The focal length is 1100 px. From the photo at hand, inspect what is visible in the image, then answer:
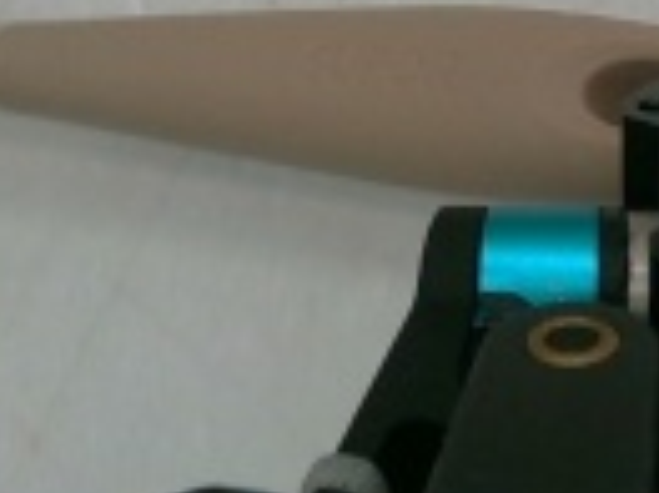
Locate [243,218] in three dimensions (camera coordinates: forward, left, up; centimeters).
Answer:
(16.0, 1.1, 0.4)

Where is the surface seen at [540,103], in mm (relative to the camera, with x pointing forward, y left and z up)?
(100, -20, 13)

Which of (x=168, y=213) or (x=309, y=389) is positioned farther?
(x=168, y=213)

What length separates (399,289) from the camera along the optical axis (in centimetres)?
13.5

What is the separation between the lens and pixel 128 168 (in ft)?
0.599

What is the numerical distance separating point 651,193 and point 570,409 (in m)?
0.036

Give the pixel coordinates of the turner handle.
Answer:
[364,67]

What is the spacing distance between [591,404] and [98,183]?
0.138 metres

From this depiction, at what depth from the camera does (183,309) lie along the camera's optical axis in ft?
0.535

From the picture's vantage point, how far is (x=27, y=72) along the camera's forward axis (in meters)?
0.186

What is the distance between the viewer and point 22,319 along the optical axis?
0.189 meters

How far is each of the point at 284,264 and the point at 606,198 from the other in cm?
6.1

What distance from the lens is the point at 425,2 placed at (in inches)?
5.80

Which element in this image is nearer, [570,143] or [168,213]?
[570,143]

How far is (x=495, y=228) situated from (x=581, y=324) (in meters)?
0.018

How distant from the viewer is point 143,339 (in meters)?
0.167

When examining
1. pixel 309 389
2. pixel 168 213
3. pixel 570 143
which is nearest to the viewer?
pixel 570 143

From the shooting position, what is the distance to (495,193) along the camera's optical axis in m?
0.107
